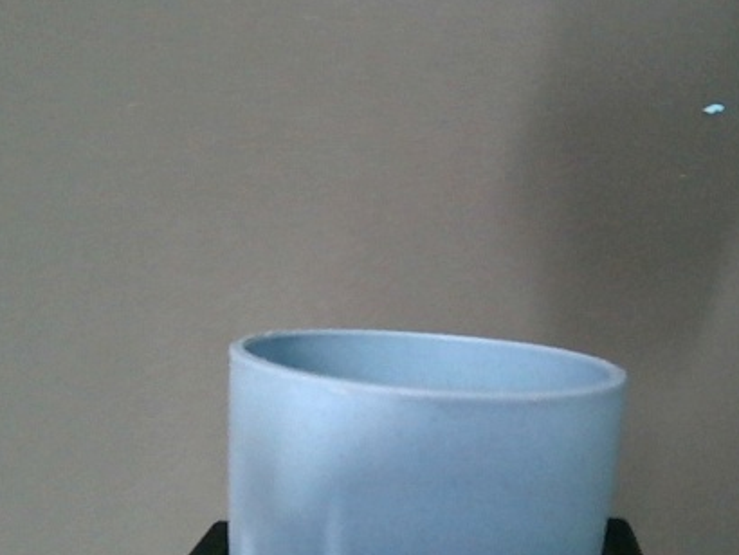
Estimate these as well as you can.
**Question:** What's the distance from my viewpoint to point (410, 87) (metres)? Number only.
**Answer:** 0.286

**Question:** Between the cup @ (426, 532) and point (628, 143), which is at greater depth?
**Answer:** point (628, 143)

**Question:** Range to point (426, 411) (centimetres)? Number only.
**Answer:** 10.2

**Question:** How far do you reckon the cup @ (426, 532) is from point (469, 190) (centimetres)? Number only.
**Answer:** 20.0

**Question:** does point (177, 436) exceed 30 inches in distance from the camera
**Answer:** no

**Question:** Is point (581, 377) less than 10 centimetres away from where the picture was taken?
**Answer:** no

